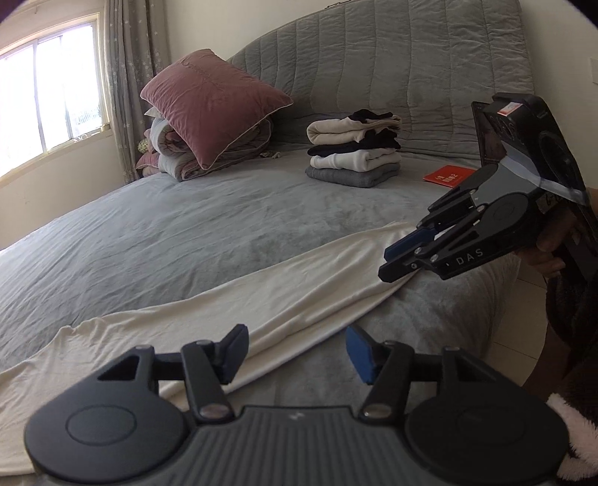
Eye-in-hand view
estimated 3D distance, the surface at <214, 273> to the surface at <196, 180>: 75.1 cm.
the surface at <214, 273> depth: 35.0 cm.
distance from camera to the surface at <521, 186>: 14.8 cm.
sensor-to-surface at <196, 180> distance: 97.1 cm.
line length the surface at <520, 231> to the surface at <409, 240>: 11.3 cm.
the surface at <153, 110> camera distance: 115.5 cm.
the surface at <409, 240> z-depth: 24.0 cm.
